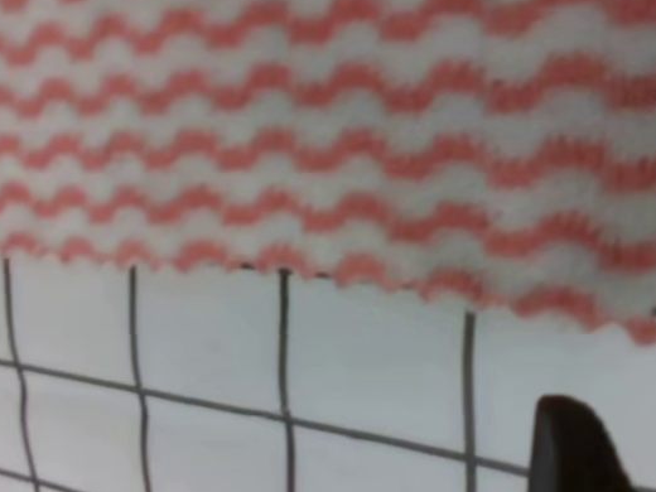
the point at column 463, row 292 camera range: 187 mm
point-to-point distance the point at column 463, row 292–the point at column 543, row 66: 56 mm
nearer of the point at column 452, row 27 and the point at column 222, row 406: The point at column 452, row 27
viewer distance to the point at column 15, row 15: 225 mm
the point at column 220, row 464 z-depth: 233 mm
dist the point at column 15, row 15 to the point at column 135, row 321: 95 mm
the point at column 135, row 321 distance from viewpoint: 233 mm
